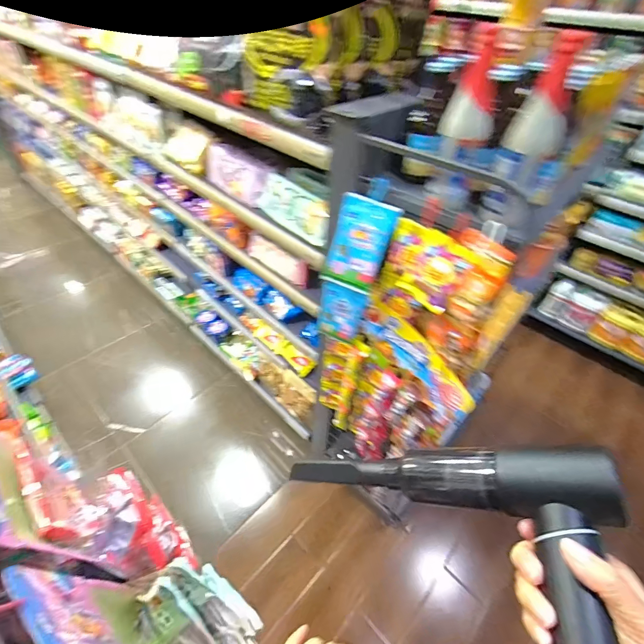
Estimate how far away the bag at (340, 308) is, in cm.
75.4
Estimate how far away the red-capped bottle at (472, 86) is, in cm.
47.4
